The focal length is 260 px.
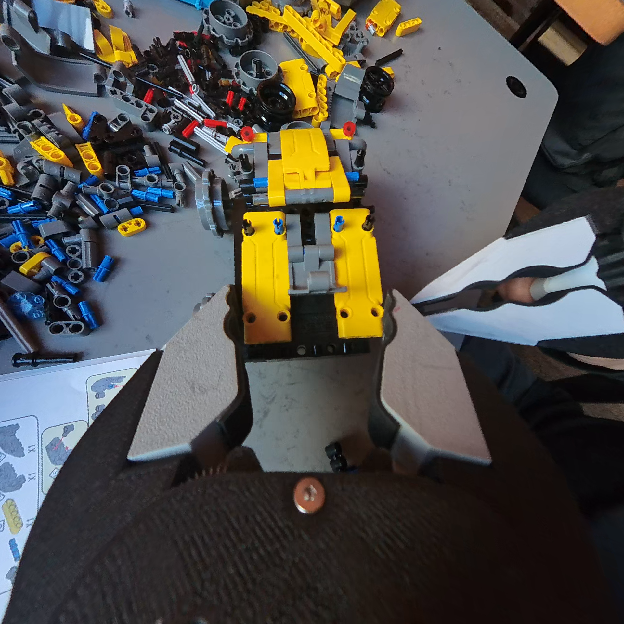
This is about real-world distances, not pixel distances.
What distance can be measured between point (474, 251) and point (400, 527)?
10.55 inches

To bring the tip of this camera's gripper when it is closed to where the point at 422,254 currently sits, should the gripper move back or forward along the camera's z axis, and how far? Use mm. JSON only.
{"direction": "forward", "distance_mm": 80}

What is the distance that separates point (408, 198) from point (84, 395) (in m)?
0.279

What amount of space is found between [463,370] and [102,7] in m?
0.336

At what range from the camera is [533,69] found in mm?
371

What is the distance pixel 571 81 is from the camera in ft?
2.037

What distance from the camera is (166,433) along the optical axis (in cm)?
6.4

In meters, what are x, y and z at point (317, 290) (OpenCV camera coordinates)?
(0.002, -0.011, 0.130)

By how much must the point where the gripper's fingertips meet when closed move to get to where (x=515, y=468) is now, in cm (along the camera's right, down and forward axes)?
(4.5, 4.9, -9.5)

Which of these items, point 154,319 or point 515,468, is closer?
point 515,468

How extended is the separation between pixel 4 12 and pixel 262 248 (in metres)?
0.220

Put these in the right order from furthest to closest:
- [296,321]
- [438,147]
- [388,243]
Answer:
[438,147], [388,243], [296,321]

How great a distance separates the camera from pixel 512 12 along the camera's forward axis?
1953 millimetres

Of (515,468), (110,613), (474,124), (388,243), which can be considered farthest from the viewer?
(474,124)

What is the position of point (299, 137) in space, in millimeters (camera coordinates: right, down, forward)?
(-7, -95, 143)

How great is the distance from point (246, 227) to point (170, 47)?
0.592ft

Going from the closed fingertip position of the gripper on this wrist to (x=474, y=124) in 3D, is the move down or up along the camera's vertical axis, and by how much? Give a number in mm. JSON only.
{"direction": "up", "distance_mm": 199}

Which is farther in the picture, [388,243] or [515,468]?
[388,243]

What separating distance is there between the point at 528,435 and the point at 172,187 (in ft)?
0.711

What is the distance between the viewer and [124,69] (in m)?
0.177

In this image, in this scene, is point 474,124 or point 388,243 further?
point 474,124

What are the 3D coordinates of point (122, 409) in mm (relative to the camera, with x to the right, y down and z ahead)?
(-50, 26, 70)

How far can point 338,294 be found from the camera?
0.136 metres

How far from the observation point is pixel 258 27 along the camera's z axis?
22.8 cm

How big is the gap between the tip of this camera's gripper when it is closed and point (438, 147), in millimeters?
237

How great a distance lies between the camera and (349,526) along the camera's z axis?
0.046 metres

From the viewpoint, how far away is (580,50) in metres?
0.389
